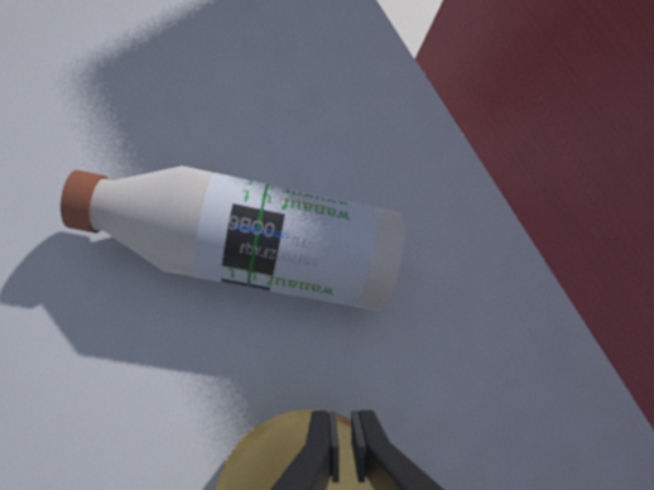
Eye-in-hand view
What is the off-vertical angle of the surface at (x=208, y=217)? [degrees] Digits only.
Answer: 74
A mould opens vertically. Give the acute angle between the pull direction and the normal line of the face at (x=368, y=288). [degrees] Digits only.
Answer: 58
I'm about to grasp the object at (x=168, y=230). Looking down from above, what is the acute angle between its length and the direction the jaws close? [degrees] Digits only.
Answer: 9
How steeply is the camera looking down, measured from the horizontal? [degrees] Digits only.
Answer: 64
